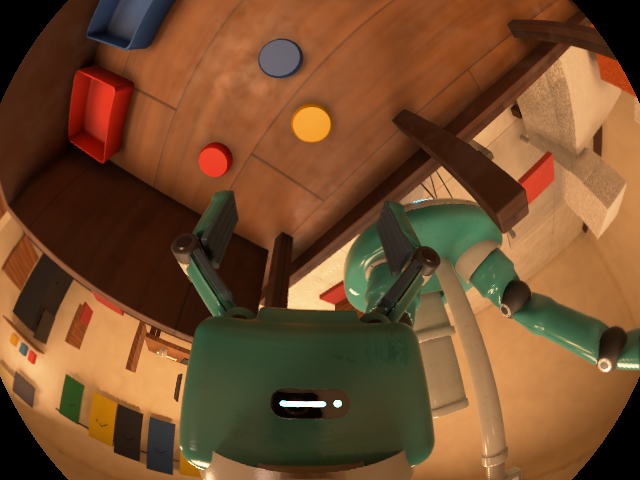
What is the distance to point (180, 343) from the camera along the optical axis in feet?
10.369

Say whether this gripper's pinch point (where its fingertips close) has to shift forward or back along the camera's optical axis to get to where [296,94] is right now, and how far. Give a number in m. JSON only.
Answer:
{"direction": "forward", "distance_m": 0.071}

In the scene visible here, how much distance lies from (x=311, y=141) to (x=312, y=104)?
0.046 m

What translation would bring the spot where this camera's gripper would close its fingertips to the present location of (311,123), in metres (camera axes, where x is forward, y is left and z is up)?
(0.084, 0.003, 0.115)

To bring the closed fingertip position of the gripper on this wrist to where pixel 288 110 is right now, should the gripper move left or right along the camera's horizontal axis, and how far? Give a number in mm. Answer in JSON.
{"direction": "left", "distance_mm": 31}

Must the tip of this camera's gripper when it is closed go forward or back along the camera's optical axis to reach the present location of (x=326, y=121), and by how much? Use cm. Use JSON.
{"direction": "forward", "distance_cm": 8.3}

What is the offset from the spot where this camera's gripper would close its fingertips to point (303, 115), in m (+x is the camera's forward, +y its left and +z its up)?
(0.077, 0.012, 0.123)

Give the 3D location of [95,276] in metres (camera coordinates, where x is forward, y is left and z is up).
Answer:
(0.147, 0.275, -0.045)

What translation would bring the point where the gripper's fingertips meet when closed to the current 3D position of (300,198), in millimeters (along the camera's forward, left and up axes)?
(177, 22, 42)

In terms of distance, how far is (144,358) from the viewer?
245.2cm

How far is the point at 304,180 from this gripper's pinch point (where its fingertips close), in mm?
169

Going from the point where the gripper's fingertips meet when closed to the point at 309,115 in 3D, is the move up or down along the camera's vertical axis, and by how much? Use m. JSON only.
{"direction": "up", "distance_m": 0.122}

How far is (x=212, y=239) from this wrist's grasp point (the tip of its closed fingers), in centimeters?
6.4

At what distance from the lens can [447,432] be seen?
2028 mm

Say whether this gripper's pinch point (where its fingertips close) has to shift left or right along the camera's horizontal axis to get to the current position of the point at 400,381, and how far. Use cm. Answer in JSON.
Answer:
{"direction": "right", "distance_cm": 2.9}

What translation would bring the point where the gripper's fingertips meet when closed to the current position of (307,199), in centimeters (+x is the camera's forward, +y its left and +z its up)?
(17.9, 1.2, 4.1)

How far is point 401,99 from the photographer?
0.207 m

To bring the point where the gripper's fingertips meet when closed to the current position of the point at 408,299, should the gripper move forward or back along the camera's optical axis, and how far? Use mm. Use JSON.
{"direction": "back", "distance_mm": 47}

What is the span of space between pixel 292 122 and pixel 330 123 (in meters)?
0.045

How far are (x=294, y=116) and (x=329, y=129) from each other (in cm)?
4.4
